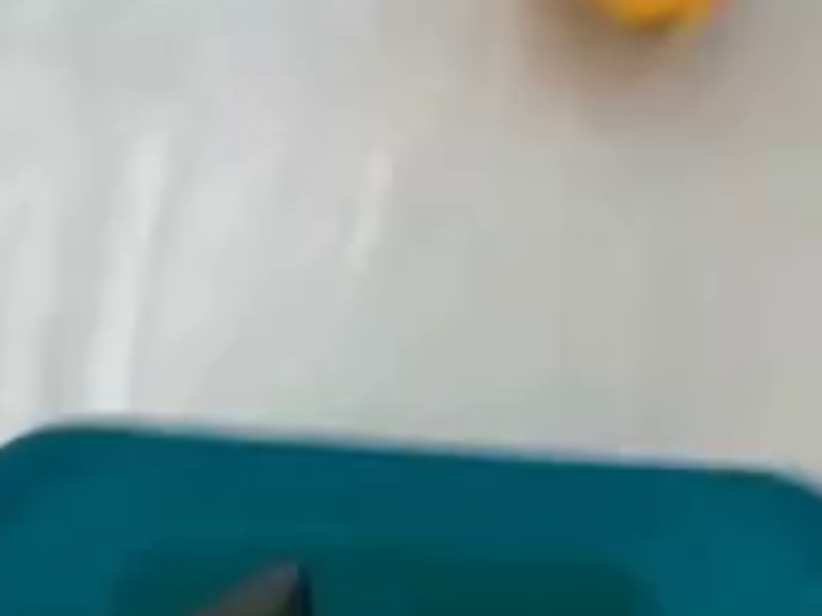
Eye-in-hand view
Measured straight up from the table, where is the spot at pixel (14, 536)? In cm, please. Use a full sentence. Measured up from the table, the spot at pixel (14, 536) is at 6.0 centimeters.
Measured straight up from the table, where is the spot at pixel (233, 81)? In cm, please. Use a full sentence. The spot at pixel (233, 81) is 0.0 centimeters above the table.
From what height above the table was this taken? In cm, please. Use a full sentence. The camera is 21.4 centimeters above the table.
